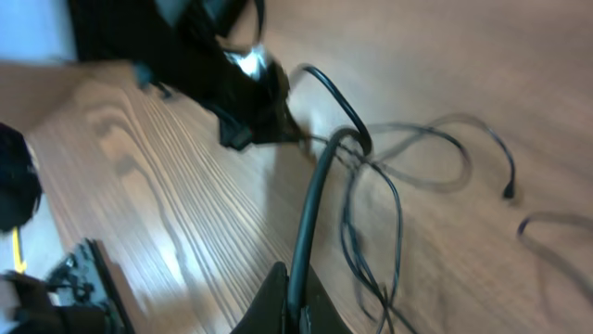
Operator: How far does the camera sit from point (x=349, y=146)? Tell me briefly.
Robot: Around 16.2 in.
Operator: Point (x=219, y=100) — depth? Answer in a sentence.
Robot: I'd say 11.6 in.
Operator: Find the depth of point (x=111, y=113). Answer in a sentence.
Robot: It's about 24.1 in away.
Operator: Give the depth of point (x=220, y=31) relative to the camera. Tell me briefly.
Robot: Roughly 10.7 in.
